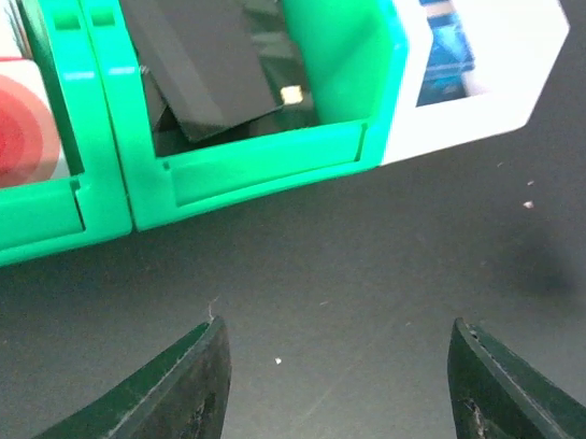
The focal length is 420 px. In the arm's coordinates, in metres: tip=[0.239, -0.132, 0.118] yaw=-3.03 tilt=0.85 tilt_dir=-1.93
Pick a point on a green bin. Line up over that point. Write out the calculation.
Green bin: at (344, 26)
Where the gripper would land: (225, 332)
Error right in the image ≈ 0.032 m
Error up in the image ≈ 0.141 m
Image right, in the arm's axes = (cos(yaw), sin(yaw)) = (cos(-3.03), sin(-3.03)) = (-0.994, -0.111)
Image up, in the arm's axes = (-sin(yaw), cos(yaw)) = (0.111, -0.994)
Move = error right * image right + error up * image up = 0.032 * (-0.994, -0.111) + 0.141 * (0.111, -0.994) = (-0.016, -0.144) m
Target = tip + move = (0.239, -0.132) + (-0.016, -0.144) = (0.223, -0.276) m
Distance to move = sqrt((-0.016)^2 + (-0.144)^2) = 0.145 m
Already lined up (within 0.02 m)? 0.145 >= 0.02, so no
